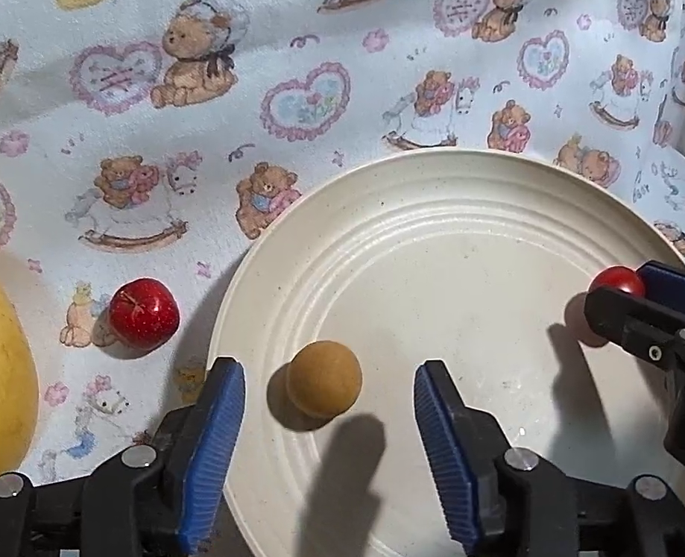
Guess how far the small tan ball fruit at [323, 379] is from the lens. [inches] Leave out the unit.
5
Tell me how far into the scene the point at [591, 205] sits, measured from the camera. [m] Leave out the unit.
0.18
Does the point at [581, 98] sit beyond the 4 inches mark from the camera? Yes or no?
yes
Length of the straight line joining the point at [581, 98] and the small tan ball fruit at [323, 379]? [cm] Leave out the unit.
21
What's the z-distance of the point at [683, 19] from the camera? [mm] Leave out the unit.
213
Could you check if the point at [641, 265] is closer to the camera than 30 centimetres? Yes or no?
yes
